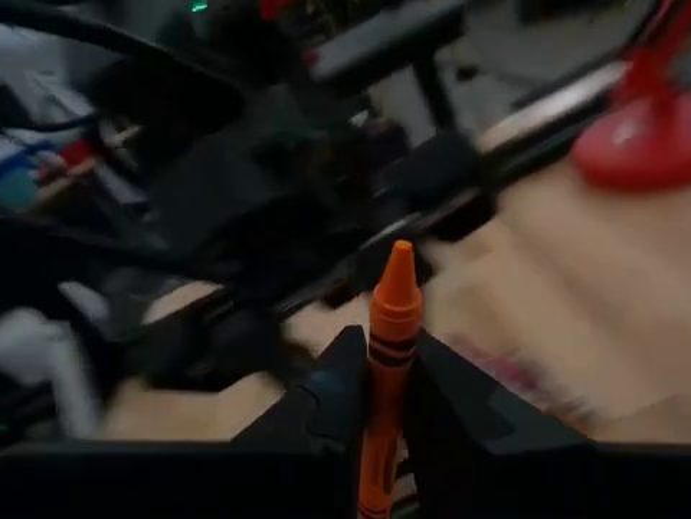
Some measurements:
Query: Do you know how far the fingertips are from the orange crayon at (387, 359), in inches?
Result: 0.9 inches in a straight line.
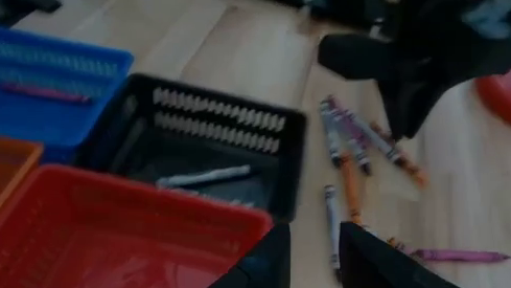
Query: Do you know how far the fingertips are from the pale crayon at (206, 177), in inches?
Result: 7.8 inches in a straight line.
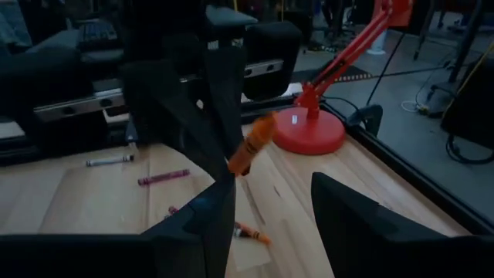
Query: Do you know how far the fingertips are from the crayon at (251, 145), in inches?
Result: 0.8 inches in a straight line.
